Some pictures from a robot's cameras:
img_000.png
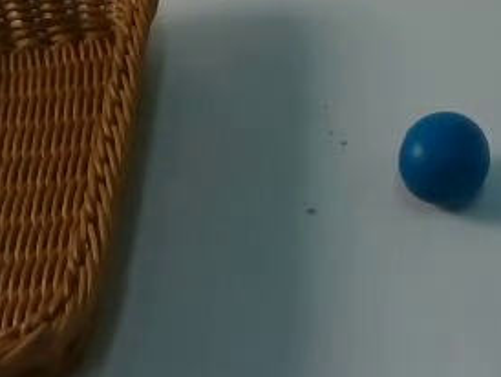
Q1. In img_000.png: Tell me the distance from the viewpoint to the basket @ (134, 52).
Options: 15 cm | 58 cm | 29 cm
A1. 58 cm

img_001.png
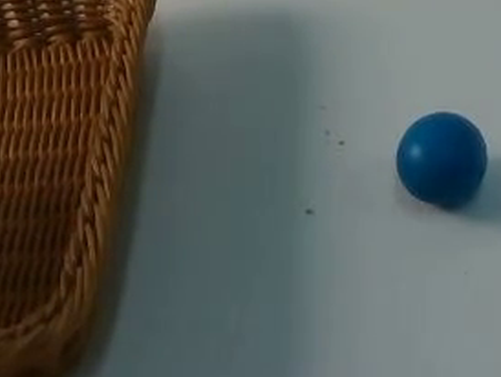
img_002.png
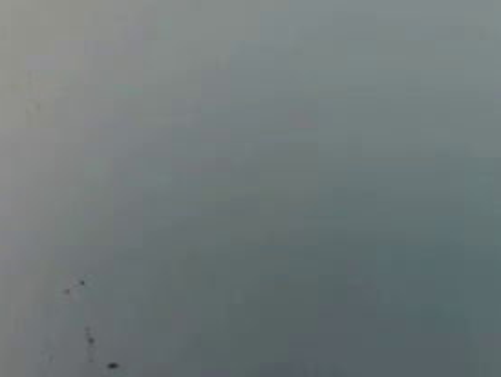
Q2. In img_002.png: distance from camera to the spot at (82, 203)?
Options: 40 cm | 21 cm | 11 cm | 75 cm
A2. 40 cm

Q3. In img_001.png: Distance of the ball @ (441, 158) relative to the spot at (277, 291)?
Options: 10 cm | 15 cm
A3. 10 cm

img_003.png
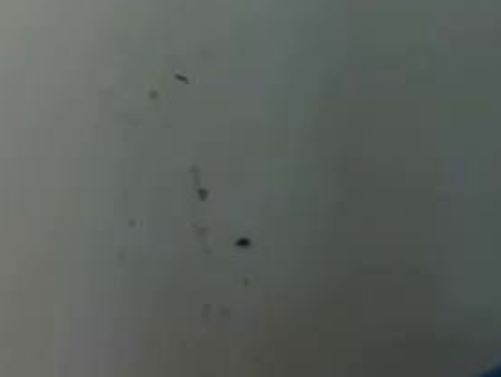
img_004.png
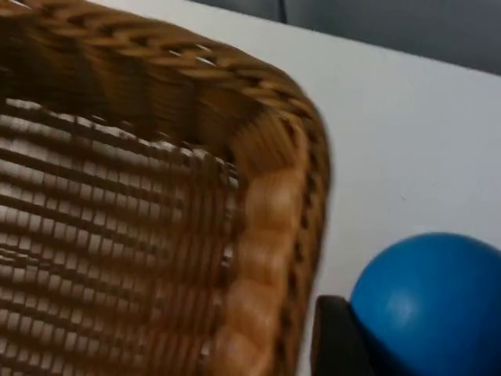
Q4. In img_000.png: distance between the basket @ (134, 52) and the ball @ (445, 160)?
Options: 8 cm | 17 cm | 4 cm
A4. 17 cm

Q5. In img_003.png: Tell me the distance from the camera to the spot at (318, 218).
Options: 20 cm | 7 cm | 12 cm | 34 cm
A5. 20 cm

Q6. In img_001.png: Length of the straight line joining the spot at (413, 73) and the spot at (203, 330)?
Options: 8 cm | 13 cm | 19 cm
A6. 19 cm

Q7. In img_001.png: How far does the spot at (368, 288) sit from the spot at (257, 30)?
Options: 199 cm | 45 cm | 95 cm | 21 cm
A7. 21 cm

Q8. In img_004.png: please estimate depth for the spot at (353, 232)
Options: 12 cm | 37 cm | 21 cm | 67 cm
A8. 37 cm

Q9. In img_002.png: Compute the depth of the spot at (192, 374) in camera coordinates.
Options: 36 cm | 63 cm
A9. 36 cm

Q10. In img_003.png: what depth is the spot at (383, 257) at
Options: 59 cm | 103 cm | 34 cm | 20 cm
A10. 20 cm

